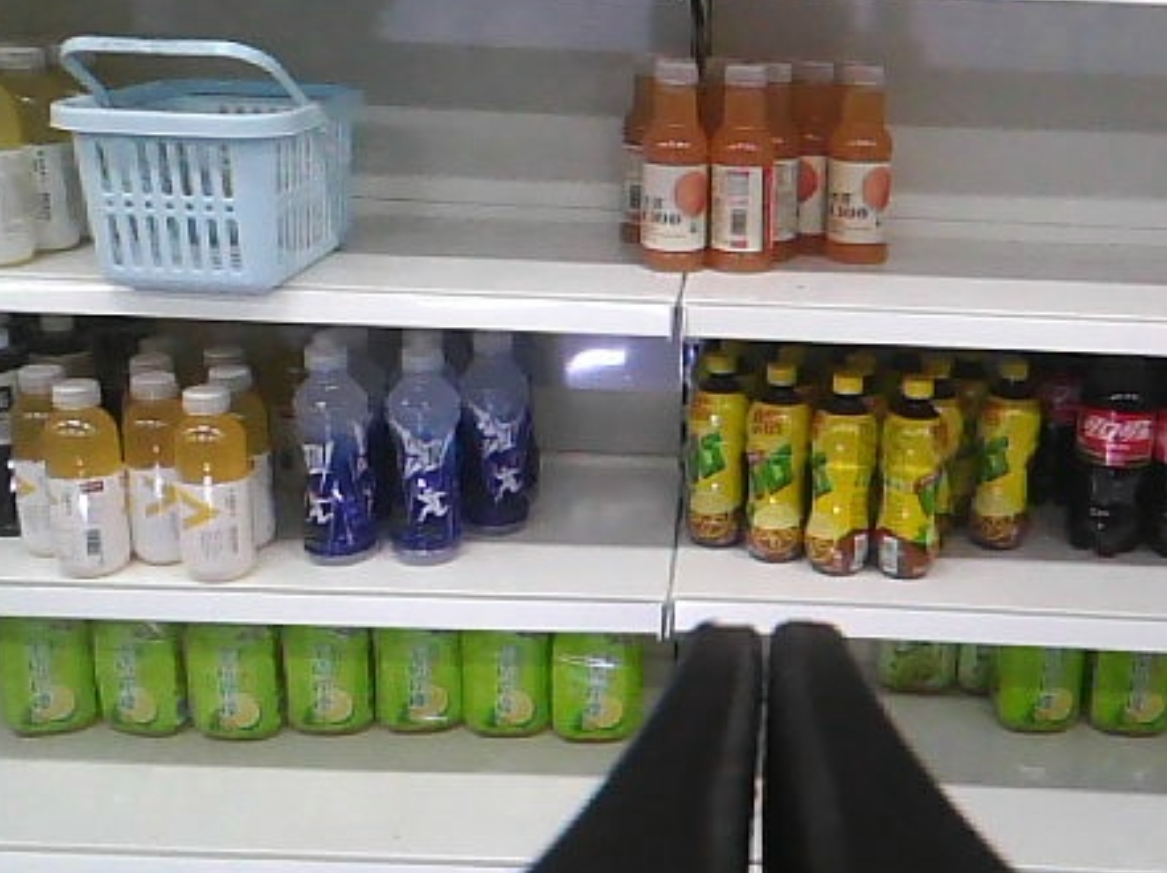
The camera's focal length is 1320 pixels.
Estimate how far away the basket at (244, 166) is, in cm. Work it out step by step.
True span ≈ 24.3 cm
Opposite edges: (78, 161), (348, 170)
Apparent span = √((348 - 78)² + (170 - 161)²) = 270 px
Distance from the camera = focal length · true span / apparent span = 1320 · 24.3 / 270 = 118.8 cm
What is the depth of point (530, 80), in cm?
144.3
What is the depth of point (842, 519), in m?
1.298
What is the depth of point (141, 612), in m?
1.247
